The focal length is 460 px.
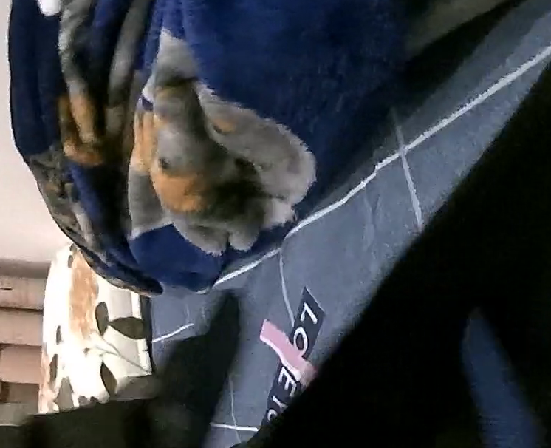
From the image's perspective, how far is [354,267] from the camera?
0.753 feet

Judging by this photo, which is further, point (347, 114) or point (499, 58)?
point (347, 114)

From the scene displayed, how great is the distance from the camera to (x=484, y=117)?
0.155 metres

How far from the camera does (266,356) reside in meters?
0.315

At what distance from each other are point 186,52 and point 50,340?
2.781 feet

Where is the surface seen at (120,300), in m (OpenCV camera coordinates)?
(-0.241, 0.119, 0.670)

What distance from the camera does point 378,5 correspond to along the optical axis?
0.124m

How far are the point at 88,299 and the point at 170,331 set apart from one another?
23.7 cm

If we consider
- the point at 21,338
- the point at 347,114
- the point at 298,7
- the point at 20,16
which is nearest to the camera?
the point at 298,7

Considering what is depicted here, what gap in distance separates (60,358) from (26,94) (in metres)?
0.687

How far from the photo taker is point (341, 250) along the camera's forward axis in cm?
23.8

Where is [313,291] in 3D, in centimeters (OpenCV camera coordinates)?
(2.1, 3.9, 26.3)

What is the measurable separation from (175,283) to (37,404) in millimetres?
849

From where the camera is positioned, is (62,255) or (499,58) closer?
(499,58)

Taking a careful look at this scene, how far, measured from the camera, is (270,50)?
147 millimetres

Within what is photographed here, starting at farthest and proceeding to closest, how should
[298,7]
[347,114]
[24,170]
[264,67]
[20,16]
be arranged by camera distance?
[24,170]
[20,16]
[347,114]
[264,67]
[298,7]

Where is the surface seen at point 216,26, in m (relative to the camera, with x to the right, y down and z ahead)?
(-0.022, -0.068, 0.149)

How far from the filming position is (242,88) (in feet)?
0.552

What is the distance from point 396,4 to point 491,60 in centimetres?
5.3

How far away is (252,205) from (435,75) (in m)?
0.129

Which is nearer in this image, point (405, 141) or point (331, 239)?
point (405, 141)

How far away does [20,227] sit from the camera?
81.8 cm

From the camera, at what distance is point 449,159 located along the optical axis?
172 millimetres
